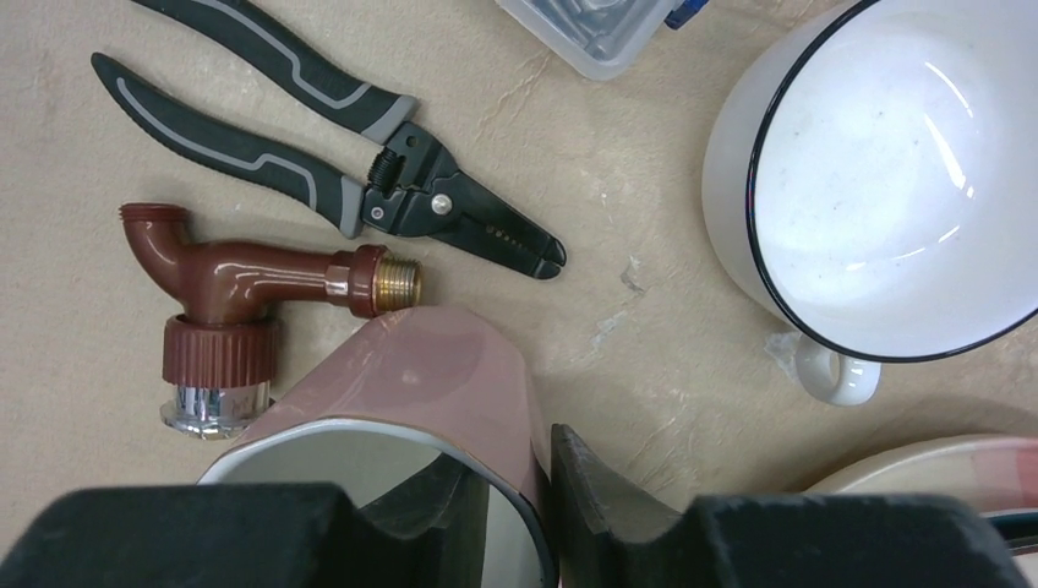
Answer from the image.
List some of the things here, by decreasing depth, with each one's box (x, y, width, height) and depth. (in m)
1. white enamel mug: [703, 0, 335, 405]; 0.191 m
2. brown plastic faucet: [120, 203, 301, 236]; 0.182 m

